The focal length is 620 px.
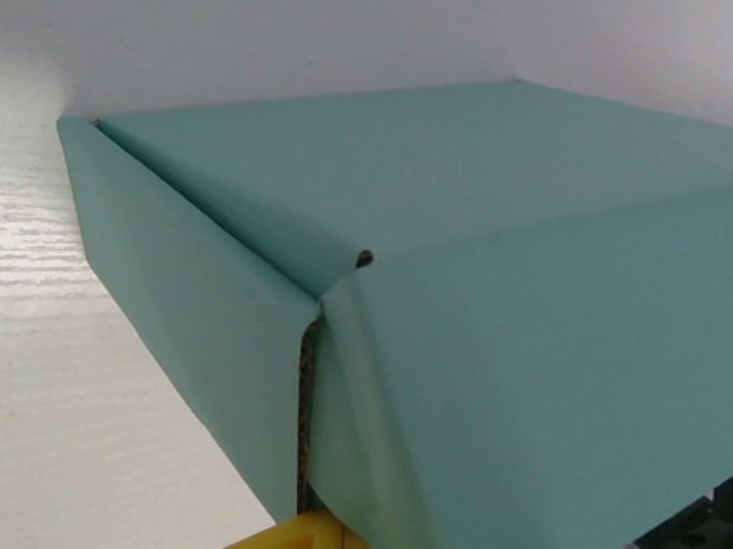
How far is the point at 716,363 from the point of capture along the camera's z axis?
86 millimetres

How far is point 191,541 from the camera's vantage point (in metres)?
0.236

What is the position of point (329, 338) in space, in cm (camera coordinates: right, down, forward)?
(-0.4, 0.7, 6.7)

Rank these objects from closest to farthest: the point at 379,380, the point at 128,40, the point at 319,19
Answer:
the point at 379,380, the point at 128,40, the point at 319,19

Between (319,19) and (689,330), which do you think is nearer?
(689,330)

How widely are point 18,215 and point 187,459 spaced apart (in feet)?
0.361

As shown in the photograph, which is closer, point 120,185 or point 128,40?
point 120,185

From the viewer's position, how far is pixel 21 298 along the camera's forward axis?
14.6 centimetres

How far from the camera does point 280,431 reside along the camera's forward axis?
8.0cm

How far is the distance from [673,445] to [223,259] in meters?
0.062

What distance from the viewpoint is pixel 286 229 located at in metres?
0.075

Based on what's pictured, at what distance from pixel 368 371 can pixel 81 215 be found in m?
0.105

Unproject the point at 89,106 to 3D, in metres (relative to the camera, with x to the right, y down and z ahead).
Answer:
(-0.061, -0.037, 0.135)

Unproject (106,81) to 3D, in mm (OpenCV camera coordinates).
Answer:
(-57, -42, 134)

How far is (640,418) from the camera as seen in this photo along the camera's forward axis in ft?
0.251

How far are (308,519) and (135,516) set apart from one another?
0.511 feet

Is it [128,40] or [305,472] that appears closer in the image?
[305,472]

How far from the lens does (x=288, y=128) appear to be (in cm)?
12.6

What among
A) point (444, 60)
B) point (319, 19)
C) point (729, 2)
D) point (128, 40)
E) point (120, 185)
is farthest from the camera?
point (729, 2)

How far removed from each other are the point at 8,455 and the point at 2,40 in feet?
0.361

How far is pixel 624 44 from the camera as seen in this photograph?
0.817 feet

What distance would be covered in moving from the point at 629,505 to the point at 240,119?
10.4cm

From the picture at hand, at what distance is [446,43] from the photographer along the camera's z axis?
0.624 ft
